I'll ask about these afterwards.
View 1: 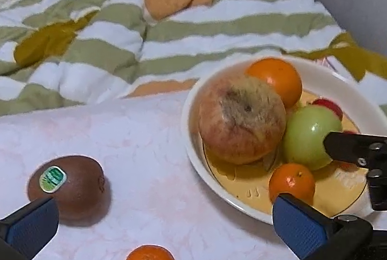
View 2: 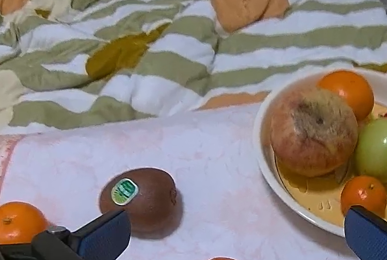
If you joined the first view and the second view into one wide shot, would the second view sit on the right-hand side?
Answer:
no
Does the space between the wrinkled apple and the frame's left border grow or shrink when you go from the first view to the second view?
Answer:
grow
